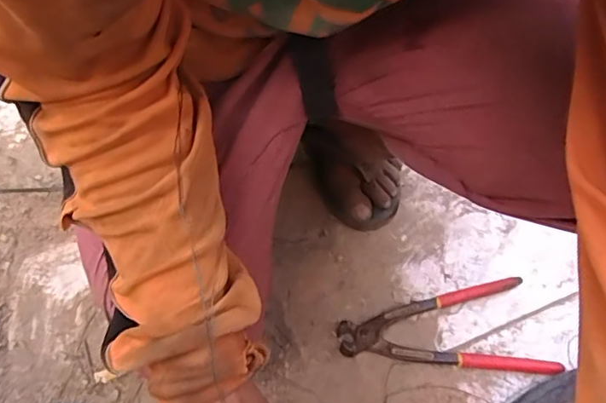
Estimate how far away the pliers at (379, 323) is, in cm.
52.6
